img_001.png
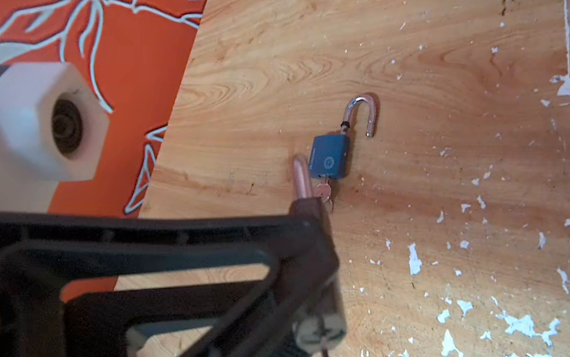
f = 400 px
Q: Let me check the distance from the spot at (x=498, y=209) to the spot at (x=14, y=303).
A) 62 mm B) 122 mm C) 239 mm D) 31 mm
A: C
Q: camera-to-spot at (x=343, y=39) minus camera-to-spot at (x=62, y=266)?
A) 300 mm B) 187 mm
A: A
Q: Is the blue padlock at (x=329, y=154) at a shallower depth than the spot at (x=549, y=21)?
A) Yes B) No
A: B
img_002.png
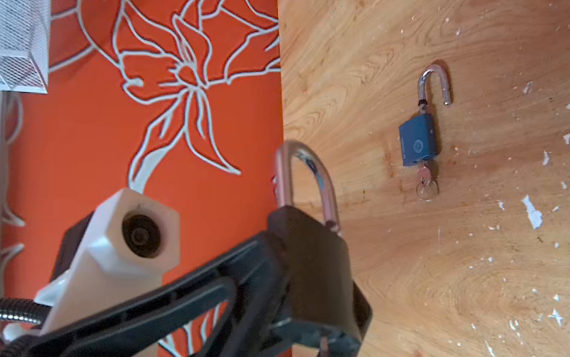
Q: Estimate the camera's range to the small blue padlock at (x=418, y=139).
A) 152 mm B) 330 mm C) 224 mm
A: B
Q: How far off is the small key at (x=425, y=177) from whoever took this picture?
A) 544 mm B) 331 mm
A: B
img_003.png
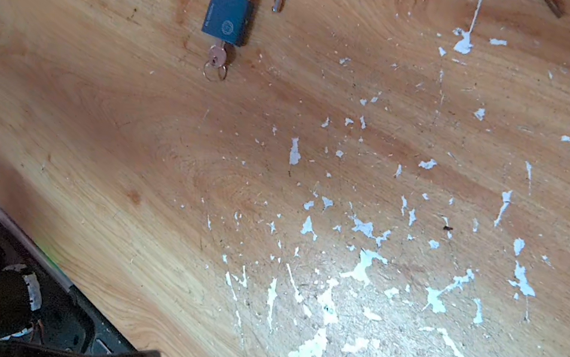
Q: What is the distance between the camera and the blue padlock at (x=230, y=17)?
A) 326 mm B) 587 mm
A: A
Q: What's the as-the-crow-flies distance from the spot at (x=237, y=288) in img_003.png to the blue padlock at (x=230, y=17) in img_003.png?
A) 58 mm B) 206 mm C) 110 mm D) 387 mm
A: B
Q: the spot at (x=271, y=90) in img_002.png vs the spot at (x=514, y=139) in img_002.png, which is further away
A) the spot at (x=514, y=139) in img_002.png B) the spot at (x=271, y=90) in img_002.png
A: B
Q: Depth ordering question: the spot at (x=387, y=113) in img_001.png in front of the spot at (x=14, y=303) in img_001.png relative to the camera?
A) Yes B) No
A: B
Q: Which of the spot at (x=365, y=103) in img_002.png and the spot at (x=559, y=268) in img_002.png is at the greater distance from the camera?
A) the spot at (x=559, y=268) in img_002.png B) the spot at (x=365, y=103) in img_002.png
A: B
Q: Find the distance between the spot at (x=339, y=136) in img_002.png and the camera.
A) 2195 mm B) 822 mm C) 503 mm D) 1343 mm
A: C
